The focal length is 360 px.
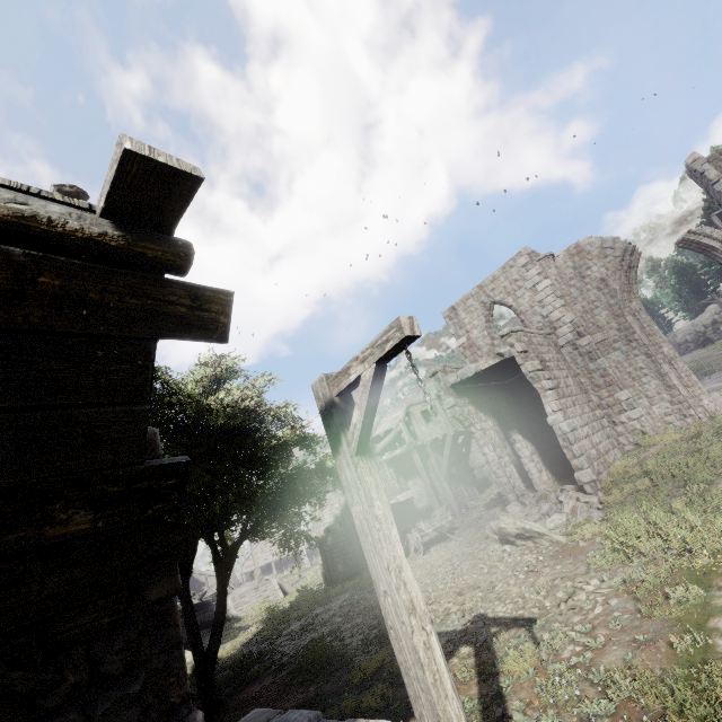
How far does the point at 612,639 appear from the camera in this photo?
216 inches

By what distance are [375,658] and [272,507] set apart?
18.4 feet

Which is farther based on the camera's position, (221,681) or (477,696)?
(221,681)

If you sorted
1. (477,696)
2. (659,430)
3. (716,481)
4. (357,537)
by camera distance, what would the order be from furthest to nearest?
(357,537) → (659,430) → (716,481) → (477,696)

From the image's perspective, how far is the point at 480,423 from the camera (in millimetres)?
15711

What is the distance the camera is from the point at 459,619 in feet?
27.6

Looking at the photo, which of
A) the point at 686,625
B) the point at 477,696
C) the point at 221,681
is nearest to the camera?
the point at 686,625

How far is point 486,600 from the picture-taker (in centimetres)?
868

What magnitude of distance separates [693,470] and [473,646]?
7.99 meters

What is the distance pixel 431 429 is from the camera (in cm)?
2583

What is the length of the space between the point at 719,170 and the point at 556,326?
11.3m

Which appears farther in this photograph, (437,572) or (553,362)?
(553,362)

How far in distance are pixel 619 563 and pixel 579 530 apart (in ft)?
7.11

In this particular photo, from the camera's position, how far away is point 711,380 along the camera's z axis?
20422 millimetres

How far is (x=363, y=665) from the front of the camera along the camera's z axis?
828cm

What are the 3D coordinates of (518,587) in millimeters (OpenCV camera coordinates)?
(3736, 5370, 8570)

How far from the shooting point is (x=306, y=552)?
1907 inches

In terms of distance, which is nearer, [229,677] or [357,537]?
[229,677]

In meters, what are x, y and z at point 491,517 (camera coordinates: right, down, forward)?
(6.15, 7.38, 17.05)

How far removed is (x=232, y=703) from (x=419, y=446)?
16815 millimetres

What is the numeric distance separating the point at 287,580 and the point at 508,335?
37344 mm

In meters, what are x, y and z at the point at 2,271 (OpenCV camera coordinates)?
(-2.04, -0.51, 2.05)

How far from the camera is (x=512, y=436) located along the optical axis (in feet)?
56.5
